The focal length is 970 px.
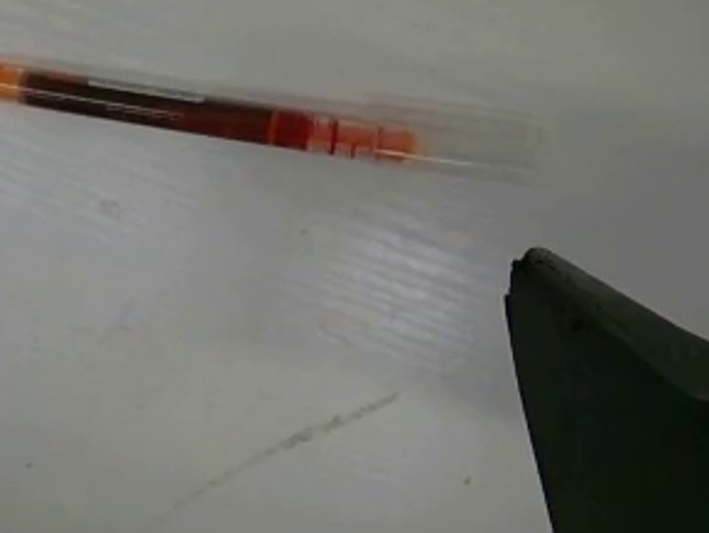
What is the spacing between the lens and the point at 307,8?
232 mm

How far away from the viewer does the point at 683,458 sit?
92mm

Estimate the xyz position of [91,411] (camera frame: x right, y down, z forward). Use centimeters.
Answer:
(-7.7, 4.2, 28.3)

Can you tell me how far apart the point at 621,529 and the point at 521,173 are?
0.495 feet

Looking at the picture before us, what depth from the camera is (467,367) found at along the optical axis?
0.273 m

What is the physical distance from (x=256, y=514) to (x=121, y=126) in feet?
0.409

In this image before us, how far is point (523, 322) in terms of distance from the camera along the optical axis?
0.144m

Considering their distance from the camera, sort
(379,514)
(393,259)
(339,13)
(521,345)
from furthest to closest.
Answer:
(379,514) > (393,259) > (339,13) > (521,345)

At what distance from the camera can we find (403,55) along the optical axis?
237mm

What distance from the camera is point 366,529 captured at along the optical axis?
29.8 cm

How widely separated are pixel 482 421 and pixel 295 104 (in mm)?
105

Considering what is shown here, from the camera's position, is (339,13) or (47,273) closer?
(339,13)

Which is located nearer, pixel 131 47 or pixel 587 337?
pixel 587 337

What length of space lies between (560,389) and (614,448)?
0.063 feet

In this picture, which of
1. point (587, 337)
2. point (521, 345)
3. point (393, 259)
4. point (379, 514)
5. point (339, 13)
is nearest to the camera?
point (587, 337)

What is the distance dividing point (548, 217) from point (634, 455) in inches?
6.12

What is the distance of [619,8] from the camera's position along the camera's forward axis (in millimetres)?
231

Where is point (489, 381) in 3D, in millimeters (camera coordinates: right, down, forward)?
(36, 31, 275)

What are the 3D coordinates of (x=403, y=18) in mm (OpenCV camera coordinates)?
(12, -61, 233)

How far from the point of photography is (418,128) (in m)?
0.245

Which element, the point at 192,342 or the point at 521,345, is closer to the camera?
the point at 521,345

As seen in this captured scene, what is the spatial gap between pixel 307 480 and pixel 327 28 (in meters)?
0.133

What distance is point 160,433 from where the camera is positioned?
0.286 meters
